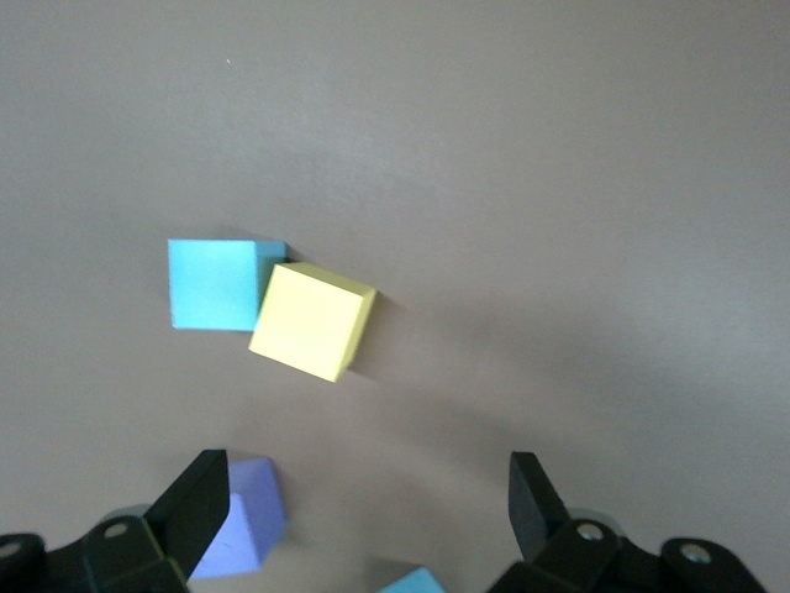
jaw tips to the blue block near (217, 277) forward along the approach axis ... 15.7 cm
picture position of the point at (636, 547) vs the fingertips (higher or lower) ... lower
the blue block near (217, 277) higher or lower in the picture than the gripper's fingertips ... higher
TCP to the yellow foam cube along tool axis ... 15.1 cm
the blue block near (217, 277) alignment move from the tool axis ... 10.9 cm to the left and 6.5 cm up
